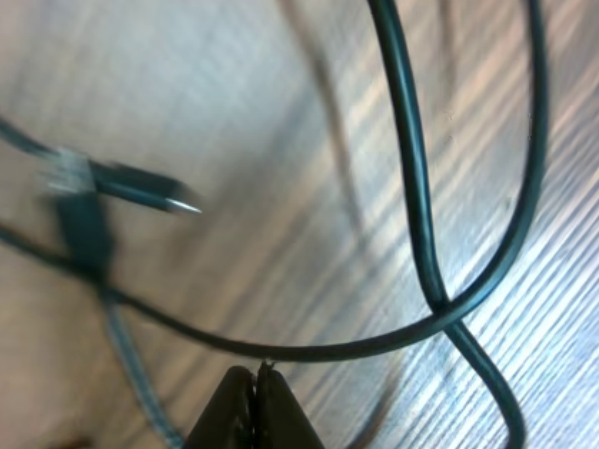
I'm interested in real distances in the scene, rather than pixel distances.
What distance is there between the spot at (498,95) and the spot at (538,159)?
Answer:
0.027m
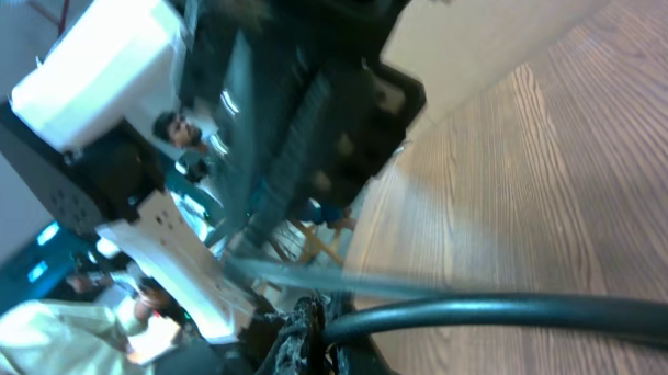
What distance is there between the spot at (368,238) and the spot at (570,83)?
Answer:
0.413m
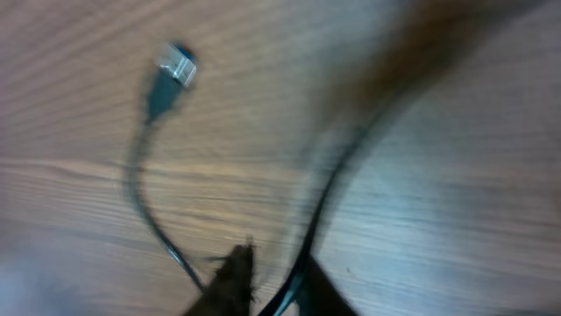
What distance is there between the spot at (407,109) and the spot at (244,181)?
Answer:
0.088m
